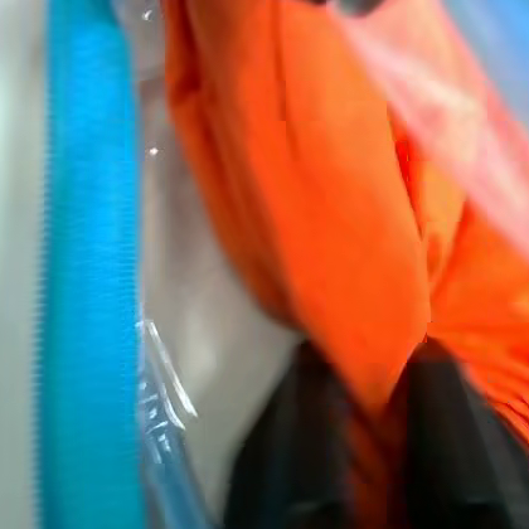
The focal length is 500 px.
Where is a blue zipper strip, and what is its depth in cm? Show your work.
Position in the image: (87, 314)
Edge pixels: (43, 304), (134, 301)
Apparent size = sqrt((134 - 43)**2 + (304 - 301)**2) = 91 px
Actual size ~ 1.3 cm
Depth = focal length * actual size / apparent size = 500 * 1.3 / 91 = 7.1 cm
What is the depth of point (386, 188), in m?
0.079
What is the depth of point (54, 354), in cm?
7.1
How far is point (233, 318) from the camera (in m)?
0.091
